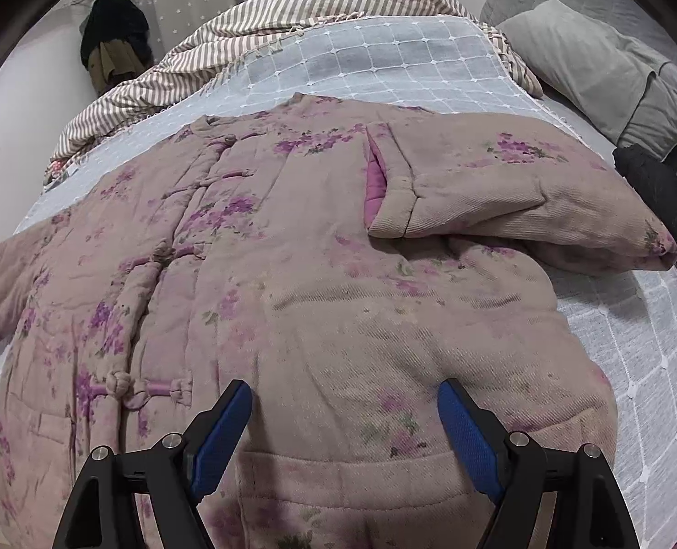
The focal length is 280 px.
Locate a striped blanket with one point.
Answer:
(207, 46)

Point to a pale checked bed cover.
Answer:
[381,46]

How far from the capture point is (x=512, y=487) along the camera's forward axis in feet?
0.150

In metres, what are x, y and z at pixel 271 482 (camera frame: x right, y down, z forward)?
(-0.029, 0.086, 0.093)

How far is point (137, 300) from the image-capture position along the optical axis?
0.162m

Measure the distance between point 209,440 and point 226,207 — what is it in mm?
194

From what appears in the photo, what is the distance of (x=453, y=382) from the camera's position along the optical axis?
0.332ft

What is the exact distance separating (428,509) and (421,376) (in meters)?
0.059

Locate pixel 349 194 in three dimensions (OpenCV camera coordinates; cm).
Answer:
(0.8, -5.9, 20.6)

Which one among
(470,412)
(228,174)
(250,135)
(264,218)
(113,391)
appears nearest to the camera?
(470,412)

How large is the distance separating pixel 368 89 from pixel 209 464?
58.6 cm

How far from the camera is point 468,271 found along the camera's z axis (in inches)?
5.78

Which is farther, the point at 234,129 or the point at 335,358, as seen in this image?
the point at 234,129

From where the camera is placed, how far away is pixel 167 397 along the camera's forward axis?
0.403 feet

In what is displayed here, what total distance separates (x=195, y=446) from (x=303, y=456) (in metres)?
0.052

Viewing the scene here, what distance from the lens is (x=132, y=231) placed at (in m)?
0.223

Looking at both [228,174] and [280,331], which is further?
[228,174]

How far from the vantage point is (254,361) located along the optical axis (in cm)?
12.4

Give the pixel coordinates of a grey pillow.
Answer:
(596, 55)

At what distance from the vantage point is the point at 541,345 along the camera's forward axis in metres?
0.112
